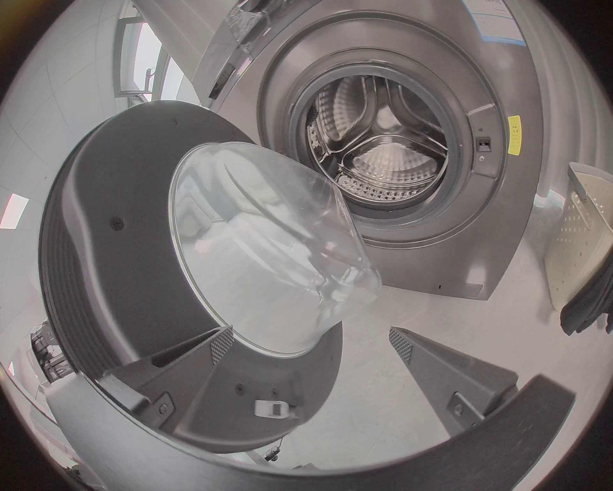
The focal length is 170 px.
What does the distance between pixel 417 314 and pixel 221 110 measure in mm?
804

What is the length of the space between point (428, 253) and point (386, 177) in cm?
29.6

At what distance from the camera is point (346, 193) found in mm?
441

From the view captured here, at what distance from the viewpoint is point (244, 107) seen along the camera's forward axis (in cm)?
28.0

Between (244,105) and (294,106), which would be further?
(244,105)

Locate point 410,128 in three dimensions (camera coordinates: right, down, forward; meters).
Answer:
(0.304, -0.341, 0.377)

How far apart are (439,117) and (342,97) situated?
397 mm

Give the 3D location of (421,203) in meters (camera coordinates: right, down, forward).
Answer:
(0.231, -0.083, 0.291)

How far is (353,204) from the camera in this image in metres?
0.429

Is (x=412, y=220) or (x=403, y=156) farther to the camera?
(x=403, y=156)

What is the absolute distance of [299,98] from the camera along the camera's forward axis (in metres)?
0.230

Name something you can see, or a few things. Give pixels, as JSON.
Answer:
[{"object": "door", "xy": [128, 256]}]

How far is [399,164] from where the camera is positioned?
1.579 feet

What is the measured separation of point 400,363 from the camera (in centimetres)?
38.7

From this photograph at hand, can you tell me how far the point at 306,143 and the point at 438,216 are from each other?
32.3 cm

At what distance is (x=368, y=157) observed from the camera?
1.755 ft

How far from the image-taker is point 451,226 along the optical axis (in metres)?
0.263

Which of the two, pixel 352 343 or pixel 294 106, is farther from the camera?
pixel 352 343
